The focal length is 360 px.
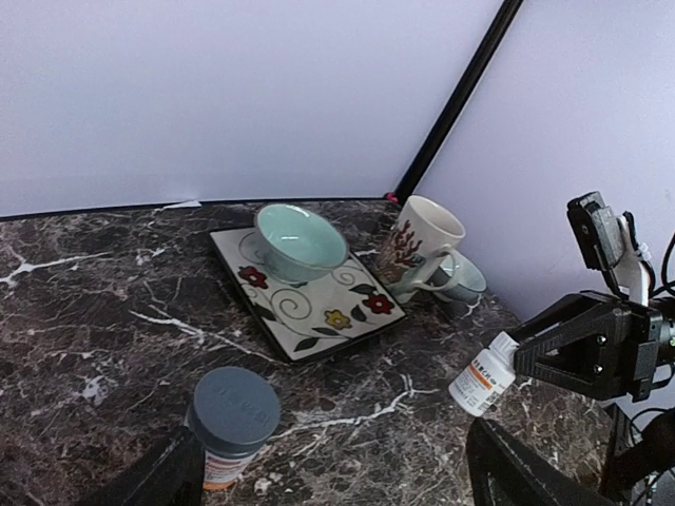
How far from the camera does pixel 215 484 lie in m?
0.21

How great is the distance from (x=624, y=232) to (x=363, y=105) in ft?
1.70

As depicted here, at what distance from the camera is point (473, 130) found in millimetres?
766

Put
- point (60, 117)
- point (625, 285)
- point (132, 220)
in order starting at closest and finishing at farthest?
point (625, 285) < point (60, 117) < point (132, 220)

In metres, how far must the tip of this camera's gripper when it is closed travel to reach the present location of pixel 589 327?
0.19

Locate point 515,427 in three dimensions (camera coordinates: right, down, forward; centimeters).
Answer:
(25.6, 23.7, 41.3)

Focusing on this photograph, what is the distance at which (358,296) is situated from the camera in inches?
19.05

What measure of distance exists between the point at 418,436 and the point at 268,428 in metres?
0.23

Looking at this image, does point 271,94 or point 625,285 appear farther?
point 271,94

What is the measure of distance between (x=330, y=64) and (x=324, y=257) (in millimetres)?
308

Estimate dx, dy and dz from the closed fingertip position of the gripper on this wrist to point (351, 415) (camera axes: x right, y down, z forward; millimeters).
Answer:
(21, 108, 247)

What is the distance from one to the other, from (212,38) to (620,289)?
491mm

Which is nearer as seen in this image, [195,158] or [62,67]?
[62,67]

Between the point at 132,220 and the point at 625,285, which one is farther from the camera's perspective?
the point at 132,220

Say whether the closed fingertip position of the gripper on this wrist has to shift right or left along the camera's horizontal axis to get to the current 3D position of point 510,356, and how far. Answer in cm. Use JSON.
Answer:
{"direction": "right", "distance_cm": 12.0}

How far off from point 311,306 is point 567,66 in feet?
2.34

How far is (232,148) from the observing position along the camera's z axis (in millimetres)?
518

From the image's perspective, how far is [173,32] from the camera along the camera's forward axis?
0.34 metres

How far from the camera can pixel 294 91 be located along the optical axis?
1.679ft

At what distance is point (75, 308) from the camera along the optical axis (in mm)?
288

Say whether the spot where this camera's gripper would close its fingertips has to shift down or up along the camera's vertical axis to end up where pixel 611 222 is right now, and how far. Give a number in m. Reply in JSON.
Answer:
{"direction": "up", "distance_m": 0.076}

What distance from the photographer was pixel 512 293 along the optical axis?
2.428ft

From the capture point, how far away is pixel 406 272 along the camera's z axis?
0.49 metres

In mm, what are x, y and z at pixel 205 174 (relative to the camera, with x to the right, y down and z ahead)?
(-187, -121, 518)

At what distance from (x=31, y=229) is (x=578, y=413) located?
0.86 meters

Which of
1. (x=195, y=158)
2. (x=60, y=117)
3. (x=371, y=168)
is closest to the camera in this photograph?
(x=60, y=117)

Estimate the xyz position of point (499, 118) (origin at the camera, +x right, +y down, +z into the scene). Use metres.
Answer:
(0.384, -0.306, 0.715)
